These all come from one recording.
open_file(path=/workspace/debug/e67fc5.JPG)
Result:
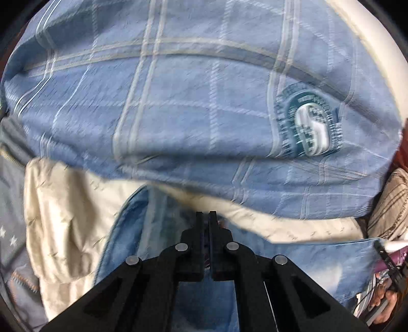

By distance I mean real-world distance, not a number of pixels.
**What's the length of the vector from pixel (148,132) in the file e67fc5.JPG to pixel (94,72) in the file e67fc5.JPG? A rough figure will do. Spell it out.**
ten centimetres

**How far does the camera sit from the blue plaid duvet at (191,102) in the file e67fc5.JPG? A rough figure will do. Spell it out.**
thirteen centimetres

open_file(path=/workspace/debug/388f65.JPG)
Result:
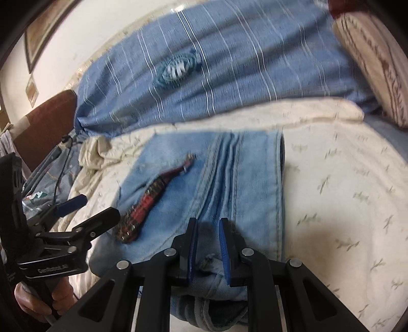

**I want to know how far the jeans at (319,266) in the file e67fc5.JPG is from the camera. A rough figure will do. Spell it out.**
twenty-three centimetres

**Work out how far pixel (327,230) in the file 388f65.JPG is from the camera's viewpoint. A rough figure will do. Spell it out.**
eleven centimetres

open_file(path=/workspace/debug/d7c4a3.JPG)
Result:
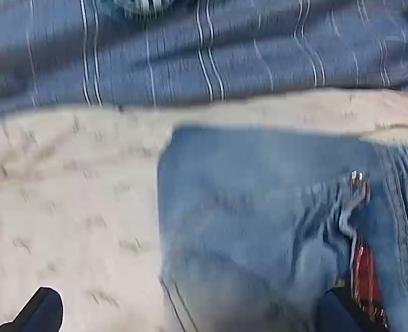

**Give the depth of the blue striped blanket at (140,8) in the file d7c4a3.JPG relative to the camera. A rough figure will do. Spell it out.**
thirty-five centimetres

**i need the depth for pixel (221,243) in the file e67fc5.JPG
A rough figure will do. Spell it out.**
eight centimetres

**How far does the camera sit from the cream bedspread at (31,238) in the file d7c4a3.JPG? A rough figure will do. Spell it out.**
twenty-three centimetres

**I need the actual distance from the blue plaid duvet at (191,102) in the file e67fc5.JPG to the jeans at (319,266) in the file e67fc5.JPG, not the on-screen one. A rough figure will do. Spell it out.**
thirty-eight centimetres

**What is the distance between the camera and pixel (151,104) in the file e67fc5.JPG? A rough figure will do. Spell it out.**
twelve centimetres

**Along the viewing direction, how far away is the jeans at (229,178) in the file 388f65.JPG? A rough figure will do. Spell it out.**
fourteen centimetres

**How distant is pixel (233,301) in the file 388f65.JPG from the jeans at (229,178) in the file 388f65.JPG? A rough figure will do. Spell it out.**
ten centimetres

